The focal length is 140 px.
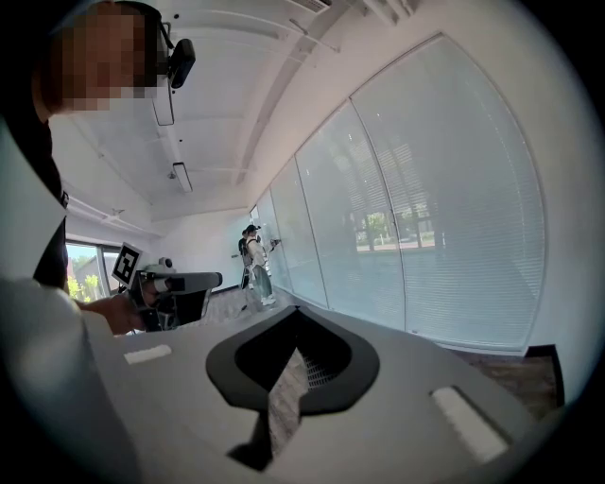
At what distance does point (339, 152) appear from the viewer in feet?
4.232

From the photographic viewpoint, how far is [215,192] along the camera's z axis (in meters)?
3.789

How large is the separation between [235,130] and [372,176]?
8.796ft

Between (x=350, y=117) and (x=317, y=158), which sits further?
(x=317, y=158)

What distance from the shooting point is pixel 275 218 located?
2.708 meters

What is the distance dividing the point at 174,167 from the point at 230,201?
2185 mm

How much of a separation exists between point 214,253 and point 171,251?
1.220 m

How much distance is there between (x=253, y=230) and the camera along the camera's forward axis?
269.9 centimetres

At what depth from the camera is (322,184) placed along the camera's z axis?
1.571 metres

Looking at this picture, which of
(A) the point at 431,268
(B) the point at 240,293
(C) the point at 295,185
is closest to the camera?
(A) the point at 431,268

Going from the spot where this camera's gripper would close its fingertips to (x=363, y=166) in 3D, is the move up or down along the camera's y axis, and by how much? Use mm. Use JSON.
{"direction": "up", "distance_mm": 672}

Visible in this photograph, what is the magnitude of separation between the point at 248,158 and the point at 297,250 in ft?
8.720

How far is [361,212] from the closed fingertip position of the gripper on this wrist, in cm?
129.1

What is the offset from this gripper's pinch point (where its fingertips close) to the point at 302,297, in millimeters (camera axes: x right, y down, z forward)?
(30, 992, 2297)

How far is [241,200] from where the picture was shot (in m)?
4.168

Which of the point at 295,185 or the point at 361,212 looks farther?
the point at 295,185

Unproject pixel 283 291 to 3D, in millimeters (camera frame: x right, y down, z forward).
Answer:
(-409, 1193, 3044)

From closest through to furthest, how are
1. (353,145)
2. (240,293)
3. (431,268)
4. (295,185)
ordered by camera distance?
1. (431,268)
2. (353,145)
3. (295,185)
4. (240,293)

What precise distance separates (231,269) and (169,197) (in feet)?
9.104

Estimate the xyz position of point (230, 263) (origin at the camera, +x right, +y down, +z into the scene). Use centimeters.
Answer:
(-205.1, 73.7, 384.4)

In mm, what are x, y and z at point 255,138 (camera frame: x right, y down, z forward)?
(-975, -2108, 2624)

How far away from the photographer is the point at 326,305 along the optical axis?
1903 mm

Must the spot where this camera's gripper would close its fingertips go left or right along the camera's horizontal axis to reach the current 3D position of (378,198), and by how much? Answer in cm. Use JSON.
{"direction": "right", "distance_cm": 64.0}

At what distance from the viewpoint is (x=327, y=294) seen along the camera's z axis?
1849mm

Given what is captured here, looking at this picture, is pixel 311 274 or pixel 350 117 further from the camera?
pixel 311 274

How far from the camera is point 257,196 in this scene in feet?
10.780

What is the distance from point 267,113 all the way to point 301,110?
3.168 ft
